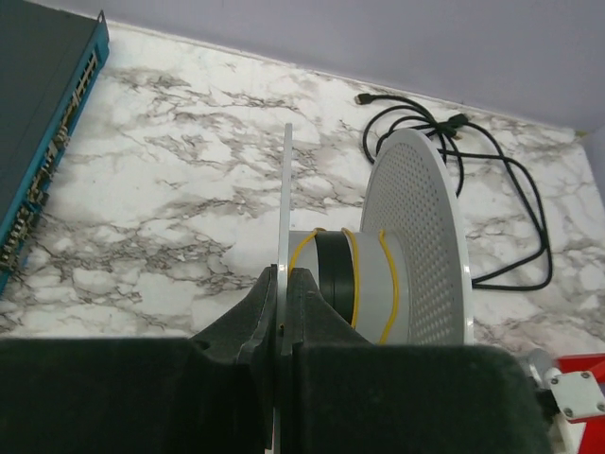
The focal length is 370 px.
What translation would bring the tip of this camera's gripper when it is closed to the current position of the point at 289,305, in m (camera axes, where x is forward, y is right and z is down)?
(-0.047, 0.002, 0.002)

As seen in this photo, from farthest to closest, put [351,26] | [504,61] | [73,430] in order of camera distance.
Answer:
[504,61]
[351,26]
[73,430]

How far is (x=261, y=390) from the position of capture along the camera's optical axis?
0.058 meters

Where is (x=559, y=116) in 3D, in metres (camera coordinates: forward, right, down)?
(0.644, 0.447, -0.202)

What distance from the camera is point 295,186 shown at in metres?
0.460

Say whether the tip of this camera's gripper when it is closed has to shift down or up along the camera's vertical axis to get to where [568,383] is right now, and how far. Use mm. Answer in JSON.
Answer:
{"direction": "down", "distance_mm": 53}

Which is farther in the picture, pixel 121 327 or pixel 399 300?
pixel 121 327

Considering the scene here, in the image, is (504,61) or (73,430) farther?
(504,61)

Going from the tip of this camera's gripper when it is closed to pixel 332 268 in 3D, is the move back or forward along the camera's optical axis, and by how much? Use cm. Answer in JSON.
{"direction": "forward", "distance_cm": 3.2}

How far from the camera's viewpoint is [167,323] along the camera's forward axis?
36.0 cm

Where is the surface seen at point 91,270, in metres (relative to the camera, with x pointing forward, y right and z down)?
(0.360, -0.209, 0.039)

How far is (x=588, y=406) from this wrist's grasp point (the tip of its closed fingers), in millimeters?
145

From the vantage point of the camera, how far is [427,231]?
0.159 meters

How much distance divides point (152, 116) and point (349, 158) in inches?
9.97

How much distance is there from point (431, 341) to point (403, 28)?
18.72 inches

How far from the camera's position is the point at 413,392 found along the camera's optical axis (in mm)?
32

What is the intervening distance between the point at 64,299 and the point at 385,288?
1.028 feet

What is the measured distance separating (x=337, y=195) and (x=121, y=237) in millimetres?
253

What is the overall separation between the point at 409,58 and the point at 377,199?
406 millimetres

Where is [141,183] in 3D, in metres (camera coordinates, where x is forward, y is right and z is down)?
(0.408, -0.181, -0.054)

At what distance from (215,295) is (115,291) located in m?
0.095

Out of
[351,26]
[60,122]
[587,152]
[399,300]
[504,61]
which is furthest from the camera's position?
[587,152]

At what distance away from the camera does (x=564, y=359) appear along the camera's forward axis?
17.82 inches

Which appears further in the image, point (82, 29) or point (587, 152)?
point (587, 152)

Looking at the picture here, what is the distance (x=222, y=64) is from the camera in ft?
1.655

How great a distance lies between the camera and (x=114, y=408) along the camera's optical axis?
31 millimetres

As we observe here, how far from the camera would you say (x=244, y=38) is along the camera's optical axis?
1.687 feet
